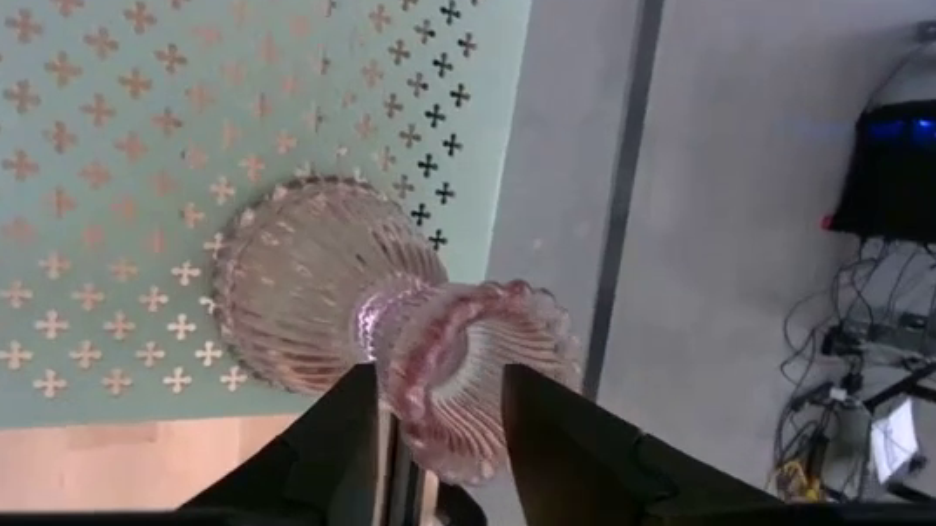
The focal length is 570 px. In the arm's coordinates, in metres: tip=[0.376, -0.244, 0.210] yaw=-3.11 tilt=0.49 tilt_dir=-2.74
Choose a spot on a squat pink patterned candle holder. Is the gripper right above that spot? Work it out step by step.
Squat pink patterned candle holder: pixel (337, 295)
Where the gripper would land: (452, 396)
Offset right in the image ≈ -0.006 m
Offset up in the image ≈ 0.012 m
Image right, in the arm's axes = (cos(yaw), sin(yaw)) = (cos(-3.11), sin(-3.11)) = (-1.000, -0.032)
Image up, in the arm's axes = (-sin(yaw), cos(yaw)) = (0.032, -1.000)
Move = offset right × image right + offset up × image up = -0.006 × (-1.000, -0.032) + 0.012 × (0.032, -1.000) = (0.006, -0.012) m
Target = tip + move = (0.376, -0.244) + (0.006, -0.012) = (0.382, -0.256) m
Length of the move = √(0.006² + (-0.012)²) = 0.013 m
Lined up (within 0.02 m)? 0.013 < 0.02, so yes
